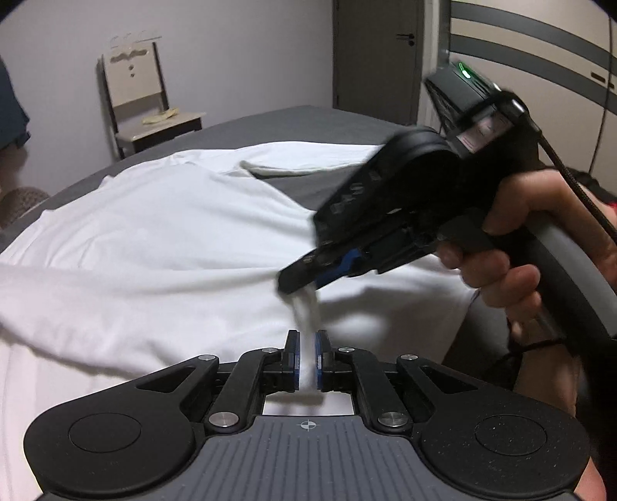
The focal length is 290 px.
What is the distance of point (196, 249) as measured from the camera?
0.962ft

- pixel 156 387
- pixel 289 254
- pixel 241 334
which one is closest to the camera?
pixel 156 387

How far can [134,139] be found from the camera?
104.1 cm

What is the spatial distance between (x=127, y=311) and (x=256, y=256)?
0.453 feet

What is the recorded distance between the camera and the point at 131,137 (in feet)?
3.458

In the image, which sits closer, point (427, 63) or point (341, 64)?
point (427, 63)

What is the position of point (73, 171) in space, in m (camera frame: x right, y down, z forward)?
(-1.316, -0.554, 1.150)

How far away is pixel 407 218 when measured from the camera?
163 mm

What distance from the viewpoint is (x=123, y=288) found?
24.8 centimetres

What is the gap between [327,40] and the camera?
2.120 metres

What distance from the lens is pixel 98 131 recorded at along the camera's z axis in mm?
1166

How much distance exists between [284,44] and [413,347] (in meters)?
2.496

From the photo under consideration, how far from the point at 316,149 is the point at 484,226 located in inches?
17.11

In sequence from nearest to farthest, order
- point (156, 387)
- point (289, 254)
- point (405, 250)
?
point (156, 387) → point (405, 250) → point (289, 254)

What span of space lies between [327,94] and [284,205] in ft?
8.874

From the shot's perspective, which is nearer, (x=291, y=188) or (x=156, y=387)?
(x=156, y=387)

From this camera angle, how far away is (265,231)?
1.059 ft

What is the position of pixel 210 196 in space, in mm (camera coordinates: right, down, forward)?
(-138, -103, 379)

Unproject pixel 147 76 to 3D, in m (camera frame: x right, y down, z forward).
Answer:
(-0.919, -1.098, 1.176)

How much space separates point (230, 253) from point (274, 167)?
20.3 centimetres

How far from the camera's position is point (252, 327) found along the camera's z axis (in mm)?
225

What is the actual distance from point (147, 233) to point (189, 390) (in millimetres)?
307

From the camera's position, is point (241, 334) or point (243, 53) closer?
point (241, 334)
